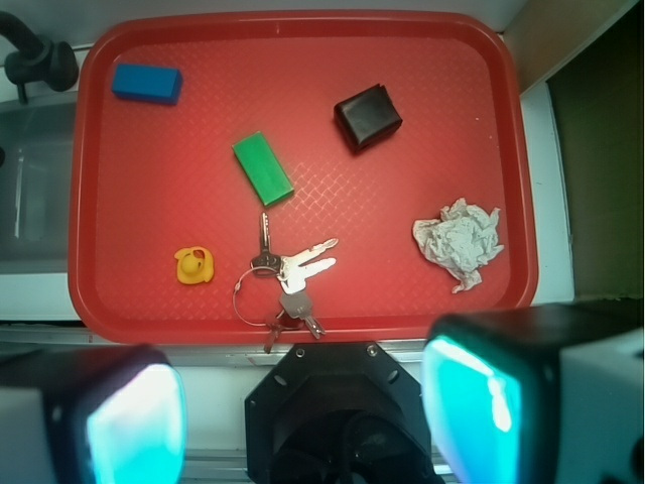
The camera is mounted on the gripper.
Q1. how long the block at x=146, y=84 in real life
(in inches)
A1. 2.6

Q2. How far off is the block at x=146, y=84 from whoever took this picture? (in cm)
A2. 29.9

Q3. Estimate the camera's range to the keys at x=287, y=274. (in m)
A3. 0.290

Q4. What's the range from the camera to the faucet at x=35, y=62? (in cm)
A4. 27.6

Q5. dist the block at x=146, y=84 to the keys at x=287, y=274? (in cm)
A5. 22.0

